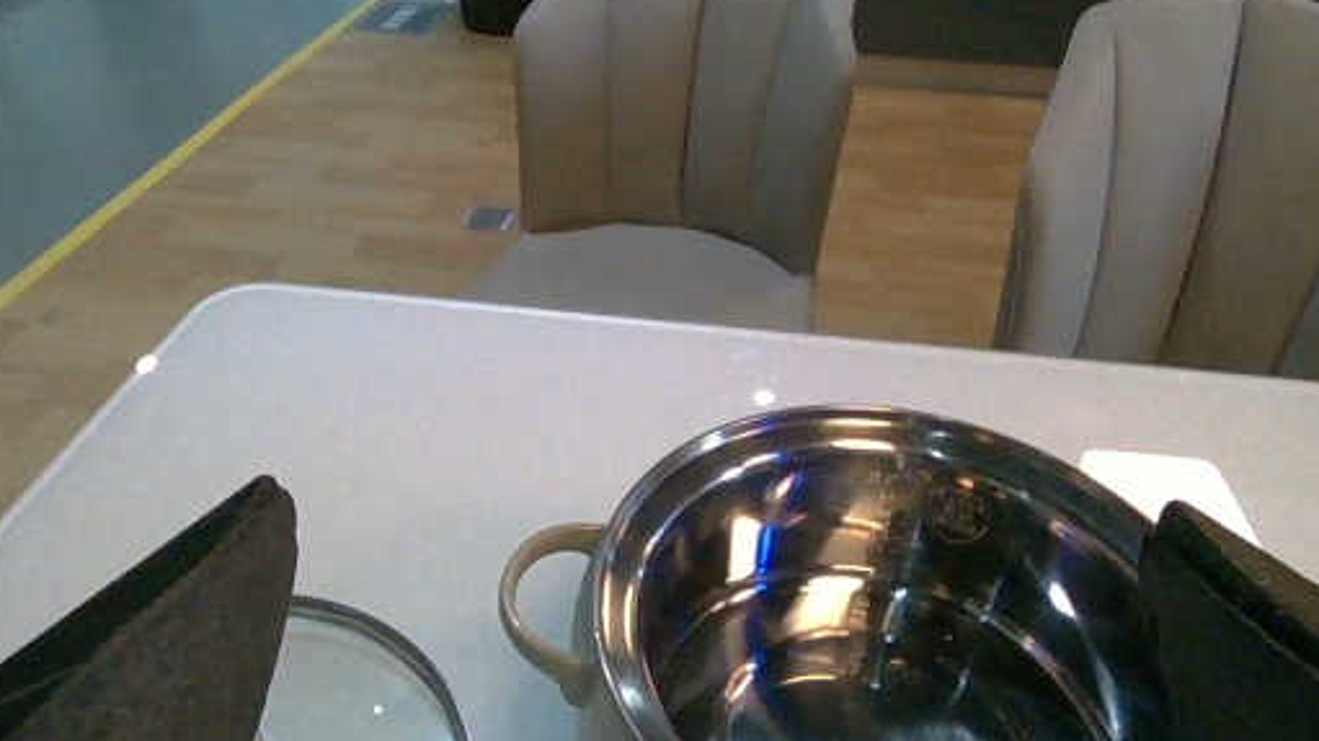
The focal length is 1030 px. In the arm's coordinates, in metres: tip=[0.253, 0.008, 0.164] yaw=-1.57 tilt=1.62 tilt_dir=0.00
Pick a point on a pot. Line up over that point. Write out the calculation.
Pot: pixel (860, 677)
Going straight down, the gripper lands: below the image
Error right in the image ~ 0.111 m
Error up in the image ~ 0.257 m
Image right, in the arm's axes = (cos(yaw), sin(yaw)) = (cos(-1.57), sin(-1.57)) = (0.001, -1.000)
Image up, in the arm's axes = (-sin(yaw), cos(yaw)) = (1.000, 0.001)
Move = error right * image right + error up * image up = 0.111 * (0.001, -1.000) + 0.257 * (1.000, 0.001) = (0.257, -0.111) m
Goal = tip + move = (0.253, 0.008) + (0.257, -0.111) = (0.510, -0.103) m
Distance to move = sqrt(0.257**2 + (-0.111)**2) = 0.280 m
Lined up before the move (within 0.02 m)? 0.280 >= 0.02, so no
